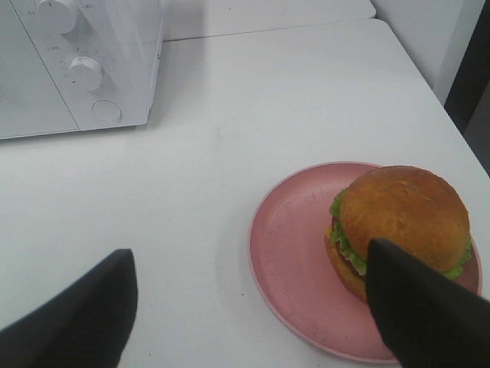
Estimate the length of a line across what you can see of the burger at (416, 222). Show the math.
True size ≈ 12.7 cm
Opposite edges: (326, 246), (467, 210)
Size in the image = √((467 - 326)² + (246 - 210)²) = 146 px
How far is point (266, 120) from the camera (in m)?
0.54
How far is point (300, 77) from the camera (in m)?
0.60
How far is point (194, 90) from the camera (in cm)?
60.2
